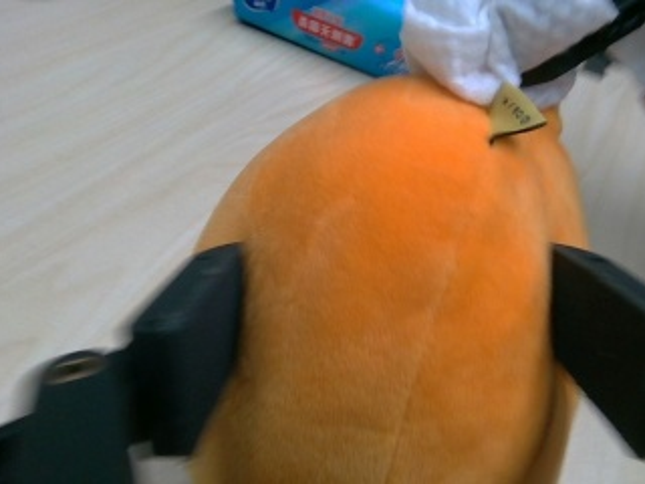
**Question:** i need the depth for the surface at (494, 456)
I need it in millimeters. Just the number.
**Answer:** 75

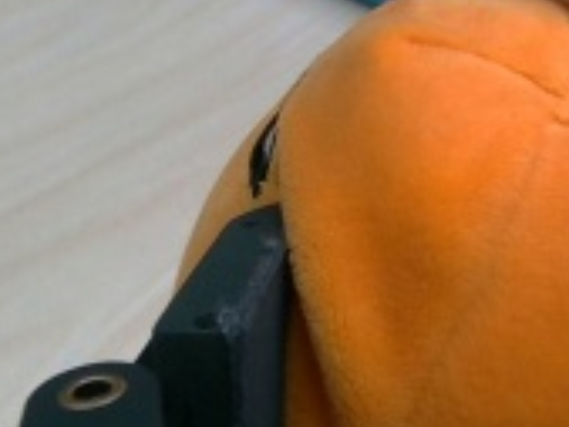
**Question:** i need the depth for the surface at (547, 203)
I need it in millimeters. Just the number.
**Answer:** 76

